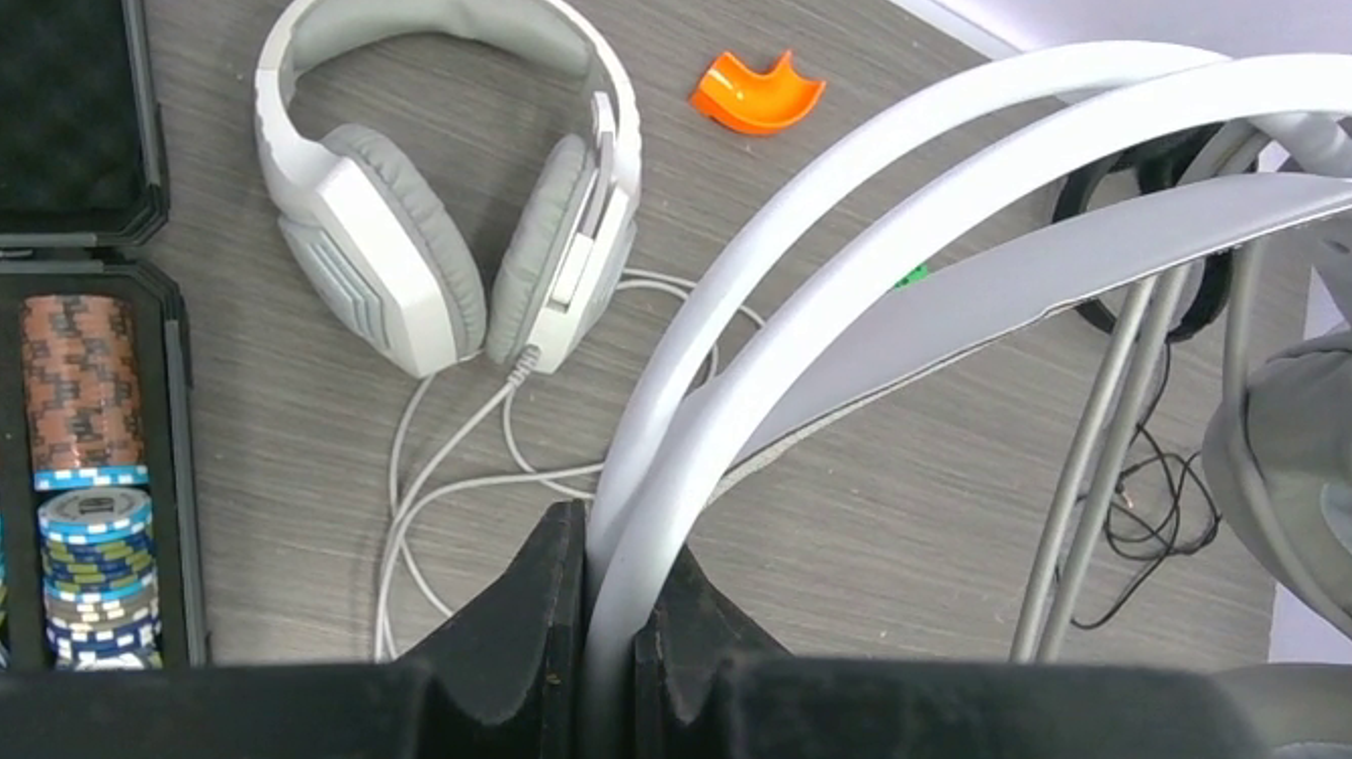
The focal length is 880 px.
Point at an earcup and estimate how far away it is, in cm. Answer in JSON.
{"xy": [545, 223], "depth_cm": 38.3}
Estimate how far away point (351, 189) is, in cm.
35.2
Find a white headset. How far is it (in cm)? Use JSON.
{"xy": [365, 223], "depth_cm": 35.3}
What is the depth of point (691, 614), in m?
0.098
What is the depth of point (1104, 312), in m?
0.627
